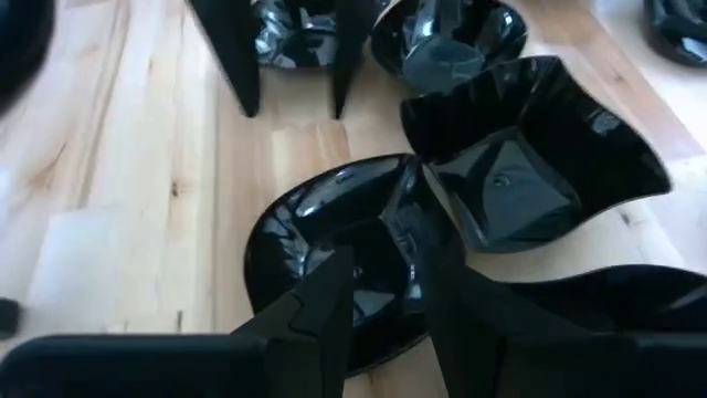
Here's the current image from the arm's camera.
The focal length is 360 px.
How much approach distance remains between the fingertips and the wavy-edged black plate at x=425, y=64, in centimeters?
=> 12
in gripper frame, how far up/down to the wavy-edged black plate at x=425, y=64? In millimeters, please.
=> up 60
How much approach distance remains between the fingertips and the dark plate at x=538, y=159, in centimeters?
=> 8
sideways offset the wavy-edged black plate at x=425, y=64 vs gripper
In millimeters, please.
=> right 30
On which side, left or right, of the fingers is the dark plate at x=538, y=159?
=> right
